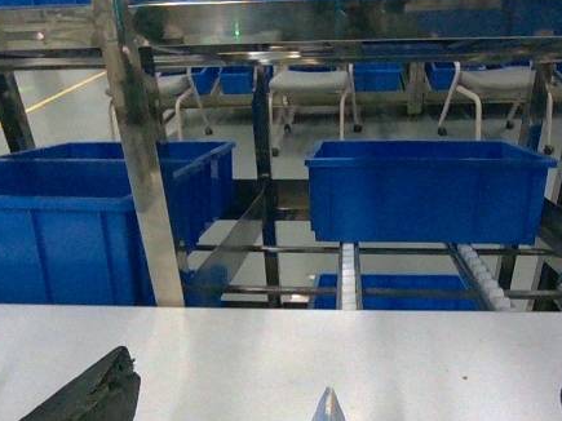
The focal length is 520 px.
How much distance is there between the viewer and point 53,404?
80 mm

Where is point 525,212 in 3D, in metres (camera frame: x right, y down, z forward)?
(0.477, 0.004, 0.995)

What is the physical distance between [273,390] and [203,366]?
8.7 cm

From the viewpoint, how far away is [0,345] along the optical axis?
614 millimetres

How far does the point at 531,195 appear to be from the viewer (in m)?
0.98

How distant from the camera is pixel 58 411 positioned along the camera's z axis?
0.256 feet

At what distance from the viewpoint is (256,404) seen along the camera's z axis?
0.50 metres

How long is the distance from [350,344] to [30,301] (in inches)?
19.01

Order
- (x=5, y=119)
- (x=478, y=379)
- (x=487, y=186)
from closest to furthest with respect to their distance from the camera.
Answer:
(x=478, y=379) < (x=487, y=186) < (x=5, y=119)

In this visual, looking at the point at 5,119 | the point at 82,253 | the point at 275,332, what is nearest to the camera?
the point at 275,332

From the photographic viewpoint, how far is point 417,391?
0.50 meters

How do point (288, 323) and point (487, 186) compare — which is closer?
point (288, 323)

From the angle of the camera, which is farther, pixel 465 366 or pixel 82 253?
pixel 82 253

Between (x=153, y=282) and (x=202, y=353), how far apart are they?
0.394ft

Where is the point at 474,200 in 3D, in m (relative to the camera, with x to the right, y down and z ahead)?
(0.377, -0.019, 0.997)

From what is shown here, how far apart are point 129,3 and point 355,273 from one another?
1.902ft

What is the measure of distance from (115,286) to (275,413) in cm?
34.6

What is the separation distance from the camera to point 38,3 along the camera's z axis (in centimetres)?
81.0

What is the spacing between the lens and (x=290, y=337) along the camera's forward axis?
590 millimetres

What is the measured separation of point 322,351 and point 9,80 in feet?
3.92

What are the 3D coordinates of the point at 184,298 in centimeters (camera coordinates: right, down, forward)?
(-12.1, 11.2, 65.4)

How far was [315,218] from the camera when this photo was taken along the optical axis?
1.05 metres

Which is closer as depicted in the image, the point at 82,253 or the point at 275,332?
the point at 275,332
